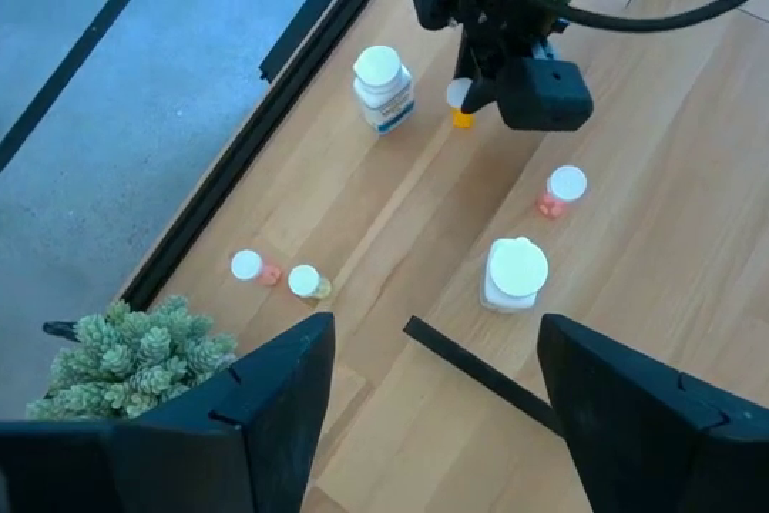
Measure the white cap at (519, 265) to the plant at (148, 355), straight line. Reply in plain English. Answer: 27.3 cm
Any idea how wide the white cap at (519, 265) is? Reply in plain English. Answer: Just about 3.9 cm.
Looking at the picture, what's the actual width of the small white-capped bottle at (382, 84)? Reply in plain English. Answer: Approximately 5.1 cm.
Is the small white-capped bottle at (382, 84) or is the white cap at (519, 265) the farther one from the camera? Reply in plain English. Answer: The small white-capped bottle, by depth.
